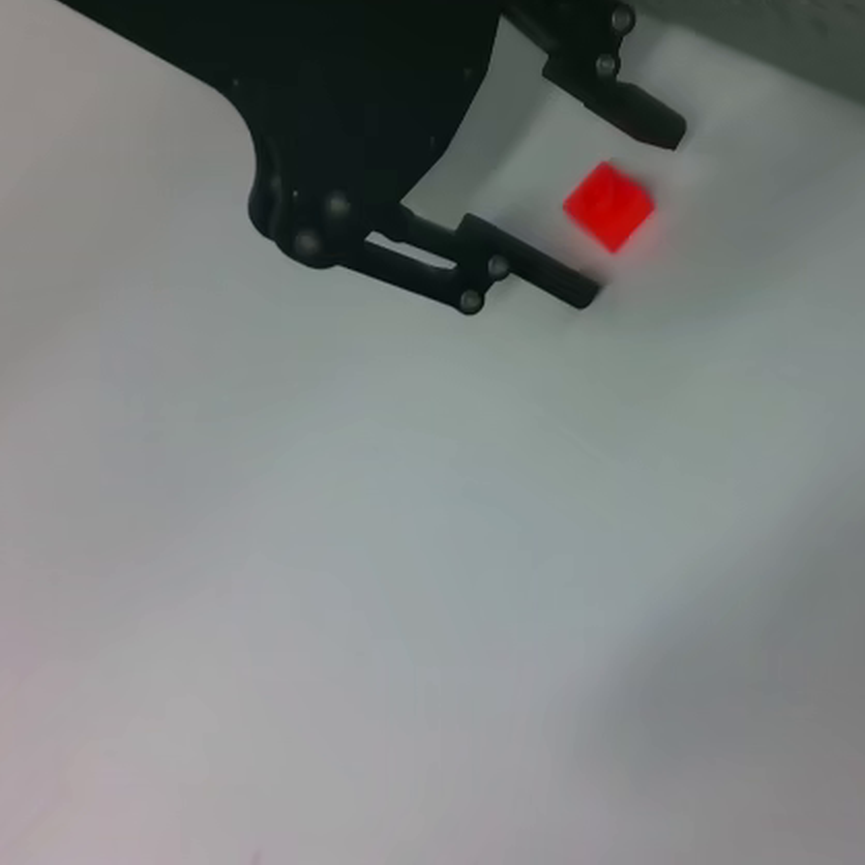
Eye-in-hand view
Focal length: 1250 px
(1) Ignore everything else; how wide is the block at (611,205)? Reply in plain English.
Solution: The block at (611,205): about 18 mm.
